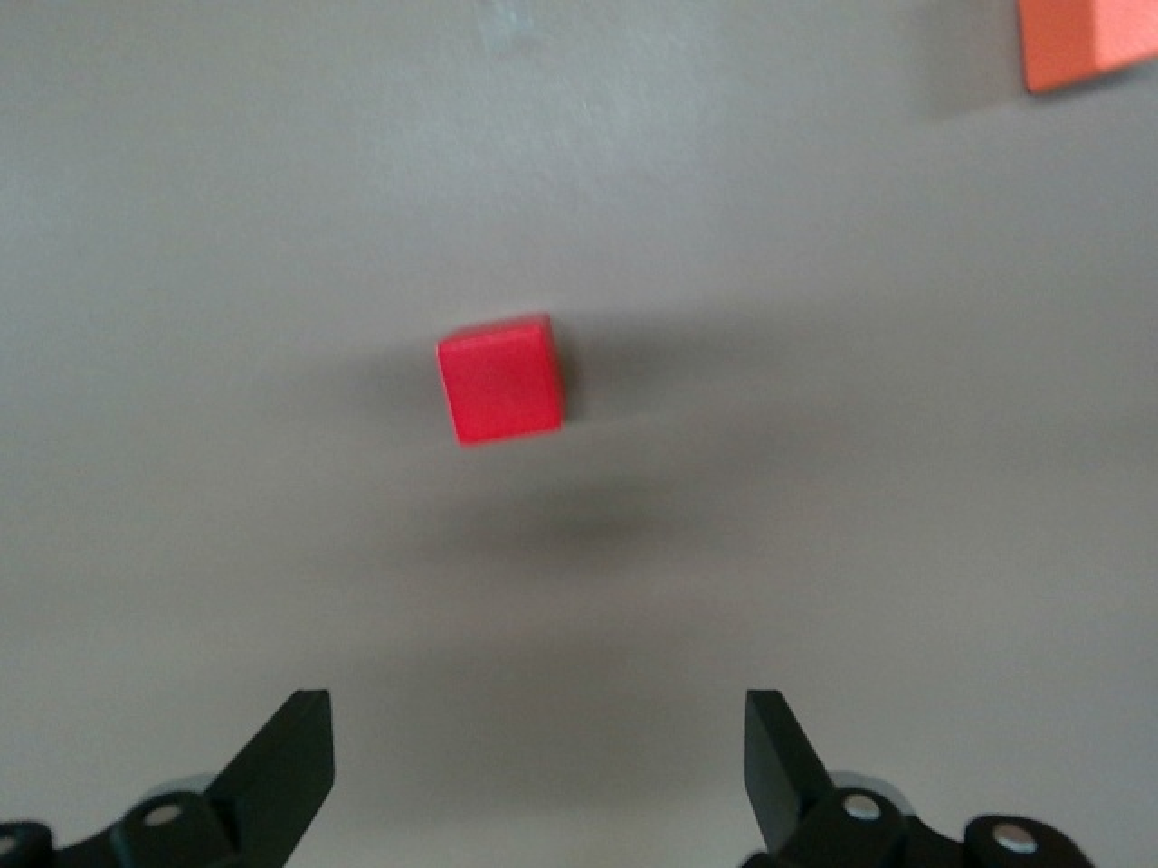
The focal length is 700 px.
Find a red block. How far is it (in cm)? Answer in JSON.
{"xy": [500, 366], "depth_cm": 30.7}
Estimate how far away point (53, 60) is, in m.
0.31
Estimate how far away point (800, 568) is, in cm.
38.8
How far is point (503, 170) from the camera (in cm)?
32.8
